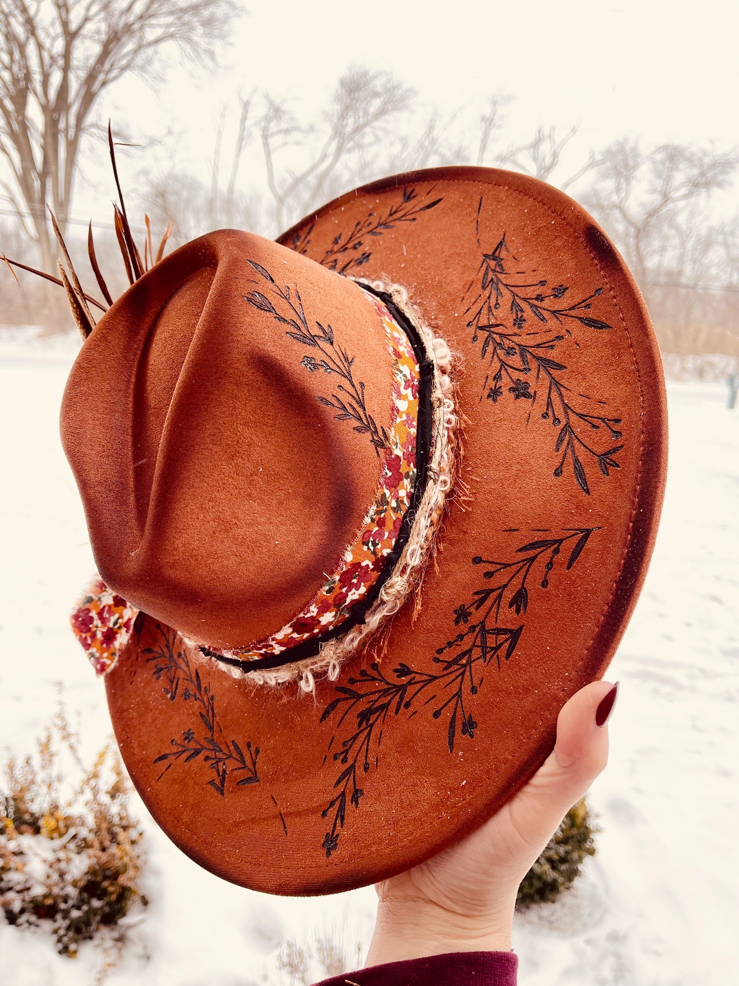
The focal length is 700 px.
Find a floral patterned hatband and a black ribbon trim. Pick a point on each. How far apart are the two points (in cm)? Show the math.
Floral patterned hatband: at (355, 563), depth ≈ 31.6 cm
Black ribbon trim: at (407, 518), depth ≈ 33.3 cm
Difference across the image ≈ 3.2 cm
Depth difference = 33.3 - 31.6 = 1.7 cm
Distance = √(difference across the image² + depth difference²) = √(3.2² + 1.7²) = 3.6 cm
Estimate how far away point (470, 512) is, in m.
0.342
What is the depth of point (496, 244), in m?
0.369
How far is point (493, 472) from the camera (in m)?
0.340
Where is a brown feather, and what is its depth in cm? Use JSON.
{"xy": [70, 267], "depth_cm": 35.4}
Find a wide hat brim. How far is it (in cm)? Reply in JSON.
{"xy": [481, 582], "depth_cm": 32.8}
